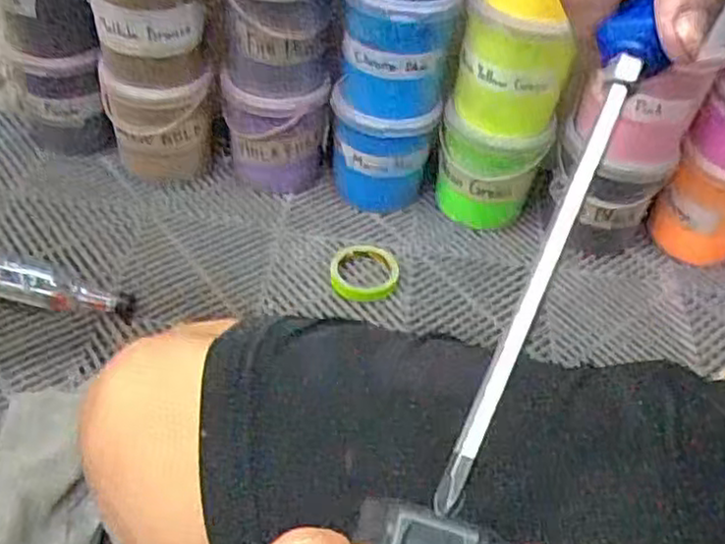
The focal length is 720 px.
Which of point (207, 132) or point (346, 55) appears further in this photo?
point (207, 132)

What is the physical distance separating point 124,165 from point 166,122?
0.11 m

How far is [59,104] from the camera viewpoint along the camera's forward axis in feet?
3.59

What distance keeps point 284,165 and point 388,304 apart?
272 mm

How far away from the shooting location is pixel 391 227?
1097 millimetres

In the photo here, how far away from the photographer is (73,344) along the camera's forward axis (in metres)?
0.90

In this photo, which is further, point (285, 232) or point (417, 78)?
point (285, 232)

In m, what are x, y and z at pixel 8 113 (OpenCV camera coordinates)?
(-0.591, -0.265, 1.204)

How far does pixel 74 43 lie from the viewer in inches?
40.12

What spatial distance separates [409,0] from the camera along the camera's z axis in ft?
2.96

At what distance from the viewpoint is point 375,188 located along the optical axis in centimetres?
109.2

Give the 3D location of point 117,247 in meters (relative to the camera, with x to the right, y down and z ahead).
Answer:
(-0.346, -0.034, 1.018)

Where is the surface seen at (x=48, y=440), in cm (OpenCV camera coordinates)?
(-33.8, 18.1, 77.6)

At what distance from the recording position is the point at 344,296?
39.06 inches

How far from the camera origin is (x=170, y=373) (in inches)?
10.19

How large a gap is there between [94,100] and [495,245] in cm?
64.2

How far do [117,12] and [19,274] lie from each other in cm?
36.3

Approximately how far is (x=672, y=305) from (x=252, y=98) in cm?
66.9

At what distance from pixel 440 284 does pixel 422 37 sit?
33.4 centimetres

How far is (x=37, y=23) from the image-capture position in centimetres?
100.9
